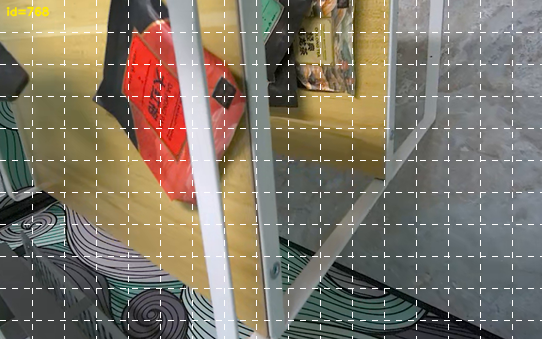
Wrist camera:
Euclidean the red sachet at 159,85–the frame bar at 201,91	50 millimetres
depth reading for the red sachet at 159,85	154 millimetres
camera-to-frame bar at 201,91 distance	114 millimetres
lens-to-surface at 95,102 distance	208 millimetres
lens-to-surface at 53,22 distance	206 millimetres
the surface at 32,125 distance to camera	288 millimetres
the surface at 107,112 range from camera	207 millimetres
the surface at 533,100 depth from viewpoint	379 millimetres
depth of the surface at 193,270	203 millimetres
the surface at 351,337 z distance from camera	528 millimetres
